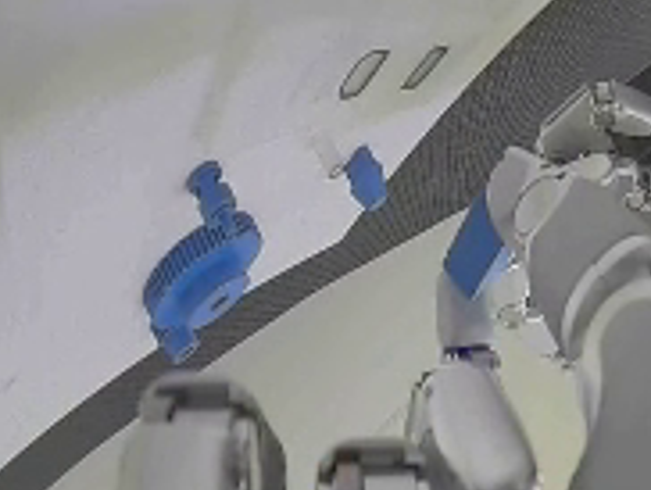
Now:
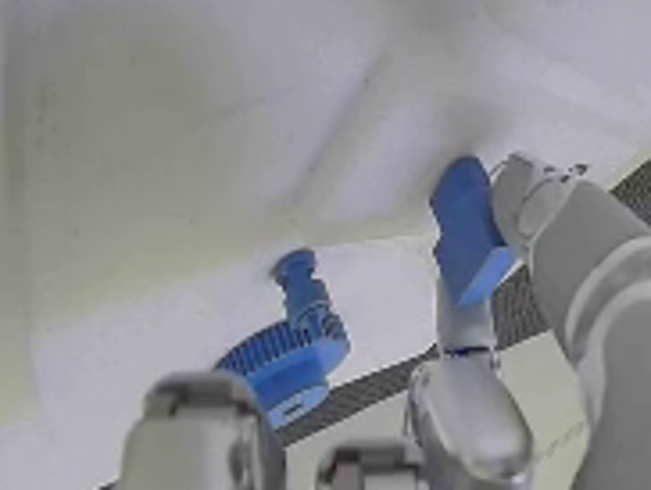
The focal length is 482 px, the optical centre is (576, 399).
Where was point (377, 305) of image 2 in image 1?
[280, 197]
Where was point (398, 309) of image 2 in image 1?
[300, 199]
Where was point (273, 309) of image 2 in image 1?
[191, 216]
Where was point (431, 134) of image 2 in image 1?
[298, 51]
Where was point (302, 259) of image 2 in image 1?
[209, 169]
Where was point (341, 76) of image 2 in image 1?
[217, 27]
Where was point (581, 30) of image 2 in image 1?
out of view
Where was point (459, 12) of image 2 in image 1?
out of view
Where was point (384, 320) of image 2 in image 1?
[289, 210]
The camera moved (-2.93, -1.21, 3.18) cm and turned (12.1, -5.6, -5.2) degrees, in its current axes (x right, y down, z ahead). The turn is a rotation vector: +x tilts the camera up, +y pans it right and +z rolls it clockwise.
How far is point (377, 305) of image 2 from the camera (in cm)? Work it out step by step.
Match in image 1: (280, 197)
Lens distortion: too large to triangulate
Depth ≈ 19.1 cm
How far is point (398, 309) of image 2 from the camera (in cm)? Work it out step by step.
Match in image 1: (300, 199)
Lens distortion: too large to triangulate
Depth ≈ 21.1 cm
